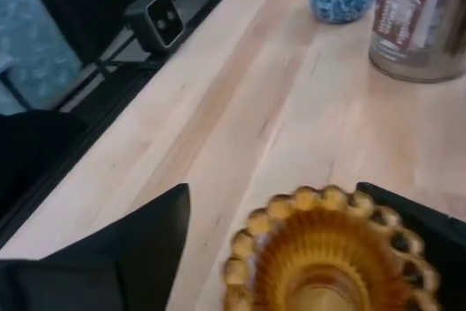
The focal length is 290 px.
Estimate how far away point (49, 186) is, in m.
0.21
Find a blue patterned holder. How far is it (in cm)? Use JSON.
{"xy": [339, 7], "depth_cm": 26.9}
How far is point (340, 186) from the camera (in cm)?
16.2
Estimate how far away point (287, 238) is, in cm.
7.9
